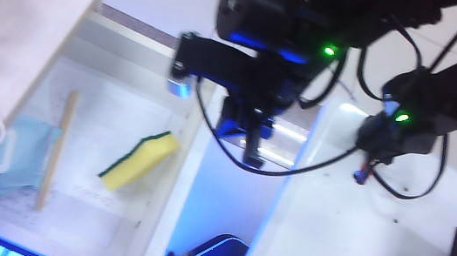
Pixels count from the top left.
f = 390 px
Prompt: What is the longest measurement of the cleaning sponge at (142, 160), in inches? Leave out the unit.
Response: 4.8

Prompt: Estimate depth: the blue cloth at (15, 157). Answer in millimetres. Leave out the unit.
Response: 569

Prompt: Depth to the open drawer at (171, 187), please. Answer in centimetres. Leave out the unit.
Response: 52.3

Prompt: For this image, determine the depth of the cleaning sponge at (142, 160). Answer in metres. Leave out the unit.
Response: 0.540

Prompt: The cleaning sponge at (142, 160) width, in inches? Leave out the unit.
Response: 1.6

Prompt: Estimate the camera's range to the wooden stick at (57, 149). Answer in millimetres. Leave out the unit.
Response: 609

